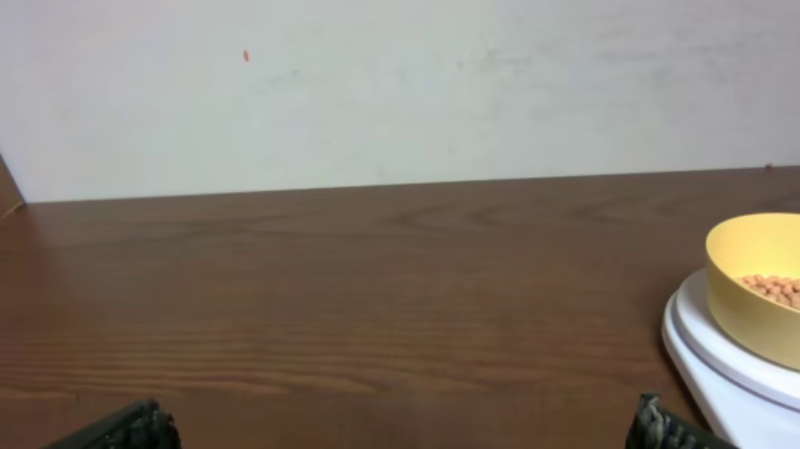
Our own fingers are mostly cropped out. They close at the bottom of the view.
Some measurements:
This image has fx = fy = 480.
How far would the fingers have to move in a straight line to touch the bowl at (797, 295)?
314 mm
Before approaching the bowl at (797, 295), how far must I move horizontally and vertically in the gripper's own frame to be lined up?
244 mm to the right; 74 mm down
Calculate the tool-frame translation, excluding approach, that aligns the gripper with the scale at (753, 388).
196 mm to the right; 107 mm down
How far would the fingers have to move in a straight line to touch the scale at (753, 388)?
262 mm
